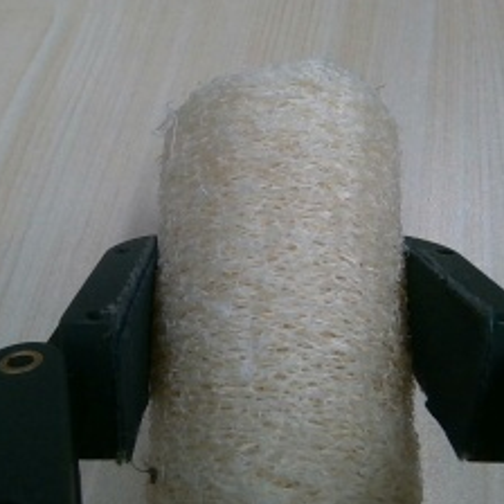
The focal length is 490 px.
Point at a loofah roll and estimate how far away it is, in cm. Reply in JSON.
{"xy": [284, 437], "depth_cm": 5.9}
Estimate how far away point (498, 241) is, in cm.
13.3
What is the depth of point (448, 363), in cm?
7.5
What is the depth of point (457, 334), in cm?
7.3
